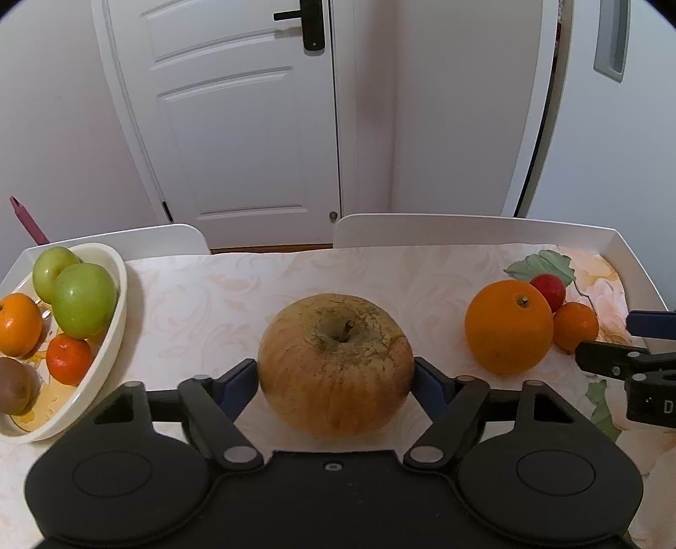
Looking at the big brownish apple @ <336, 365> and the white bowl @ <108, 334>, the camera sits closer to the big brownish apple.
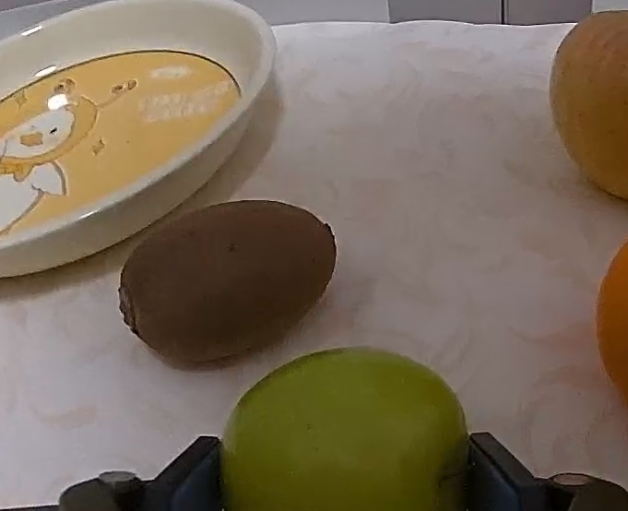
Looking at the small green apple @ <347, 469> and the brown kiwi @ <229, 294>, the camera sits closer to the small green apple.
